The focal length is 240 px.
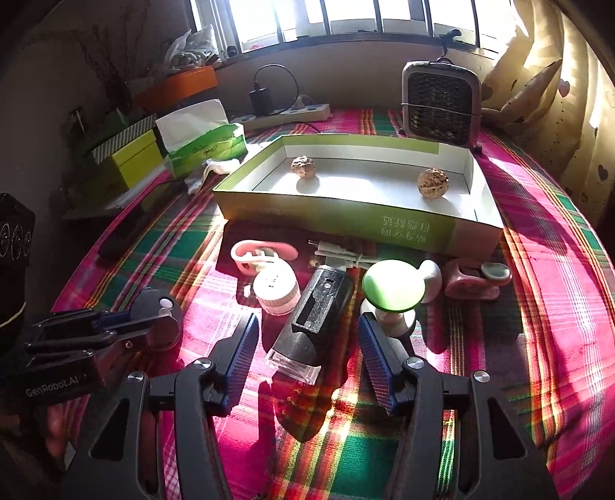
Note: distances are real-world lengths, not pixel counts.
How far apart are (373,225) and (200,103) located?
0.362 metres

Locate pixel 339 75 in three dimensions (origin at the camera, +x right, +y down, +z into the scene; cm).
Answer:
(9.1, -48.6, 48.8)

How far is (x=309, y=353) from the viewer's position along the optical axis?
10.7 centimetres

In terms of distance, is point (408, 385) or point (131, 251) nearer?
point (408, 385)

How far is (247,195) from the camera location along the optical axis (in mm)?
188

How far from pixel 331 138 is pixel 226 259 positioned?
0.192 m

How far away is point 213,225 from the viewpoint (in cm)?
22.9

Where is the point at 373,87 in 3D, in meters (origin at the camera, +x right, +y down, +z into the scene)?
(0.179, -0.451, 0.486)

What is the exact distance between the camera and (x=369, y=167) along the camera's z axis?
254 mm

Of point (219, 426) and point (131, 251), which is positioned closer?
point (219, 426)

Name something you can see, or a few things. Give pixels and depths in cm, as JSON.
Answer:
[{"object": "plaid tablecloth", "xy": [500, 308], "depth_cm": 11.6}, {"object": "open green box", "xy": [338, 219], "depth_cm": 17.1}, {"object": "white round jar", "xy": [277, 290], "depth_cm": 13.7}, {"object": "green-topped stand", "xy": [392, 285], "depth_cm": 11.2}]

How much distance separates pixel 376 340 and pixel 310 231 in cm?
12.1

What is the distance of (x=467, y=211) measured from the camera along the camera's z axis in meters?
0.179

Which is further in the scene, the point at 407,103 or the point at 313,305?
the point at 407,103

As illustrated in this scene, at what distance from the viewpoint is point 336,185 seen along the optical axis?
0.237 metres

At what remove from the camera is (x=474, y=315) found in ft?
0.391

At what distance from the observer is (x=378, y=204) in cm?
14.6

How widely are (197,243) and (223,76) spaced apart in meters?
0.661
